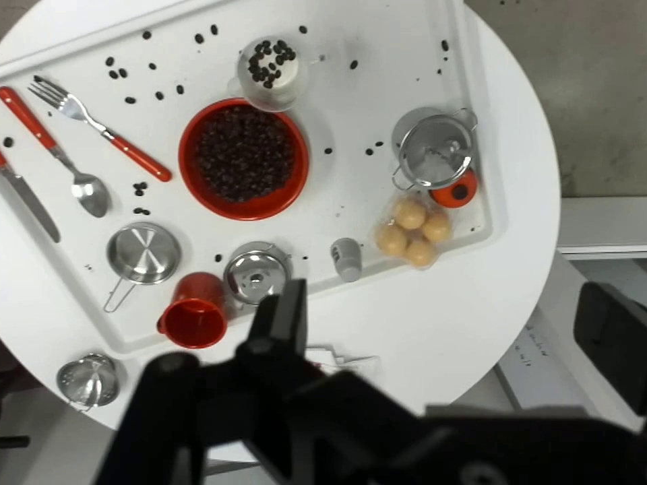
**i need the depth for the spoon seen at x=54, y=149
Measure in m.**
0.653

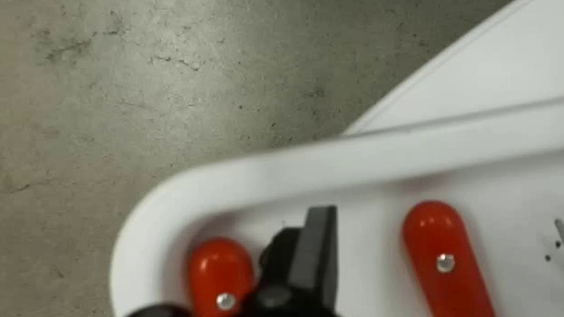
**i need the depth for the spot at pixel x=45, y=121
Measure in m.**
0.975

